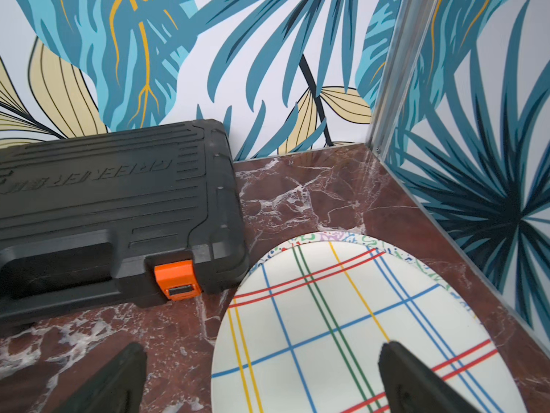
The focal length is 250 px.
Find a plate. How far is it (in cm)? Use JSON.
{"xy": [337, 294], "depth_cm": 27.6}
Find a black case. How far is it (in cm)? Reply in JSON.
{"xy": [49, 238], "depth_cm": 25.3}
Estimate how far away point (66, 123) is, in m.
0.40
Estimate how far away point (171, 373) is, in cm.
23.8
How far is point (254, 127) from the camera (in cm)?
46.2
